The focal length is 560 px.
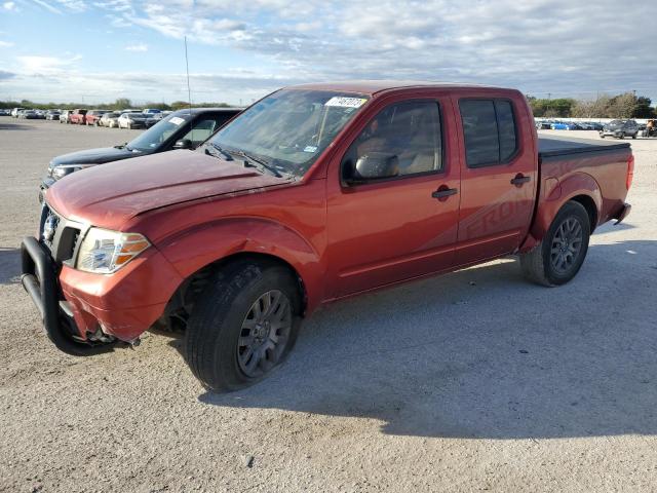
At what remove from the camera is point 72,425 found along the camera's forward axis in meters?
3.10

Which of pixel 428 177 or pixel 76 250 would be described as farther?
pixel 428 177

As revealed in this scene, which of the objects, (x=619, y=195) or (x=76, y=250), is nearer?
(x=76, y=250)

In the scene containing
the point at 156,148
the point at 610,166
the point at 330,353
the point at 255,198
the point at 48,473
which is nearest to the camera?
the point at 48,473

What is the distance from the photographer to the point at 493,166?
4672mm

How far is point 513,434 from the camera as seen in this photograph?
3.13 metres

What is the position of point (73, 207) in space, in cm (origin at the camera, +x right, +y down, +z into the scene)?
(-151, -23, 329)

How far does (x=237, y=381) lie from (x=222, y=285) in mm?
650

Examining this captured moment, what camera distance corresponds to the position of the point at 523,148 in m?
4.95

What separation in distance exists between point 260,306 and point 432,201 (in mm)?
1594

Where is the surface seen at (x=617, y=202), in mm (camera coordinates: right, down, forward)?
(3148, -475, 6051)

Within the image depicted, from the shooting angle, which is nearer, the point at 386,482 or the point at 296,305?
the point at 386,482

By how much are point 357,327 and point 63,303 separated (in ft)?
7.34

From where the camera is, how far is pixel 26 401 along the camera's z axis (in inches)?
131

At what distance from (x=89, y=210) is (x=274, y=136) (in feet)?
5.10

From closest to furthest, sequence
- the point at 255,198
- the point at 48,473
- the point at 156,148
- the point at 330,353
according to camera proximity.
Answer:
the point at 48,473 < the point at 255,198 < the point at 330,353 < the point at 156,148

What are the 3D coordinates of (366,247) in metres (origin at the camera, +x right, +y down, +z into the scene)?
(0.27, 0.00, 3.95)

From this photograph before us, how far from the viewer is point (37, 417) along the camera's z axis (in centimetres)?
316

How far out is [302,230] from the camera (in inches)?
141

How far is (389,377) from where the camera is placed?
374 centimetres

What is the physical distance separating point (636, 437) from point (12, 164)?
1709 centimetres

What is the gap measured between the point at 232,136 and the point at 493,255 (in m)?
2.52

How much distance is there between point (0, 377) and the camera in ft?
11.7
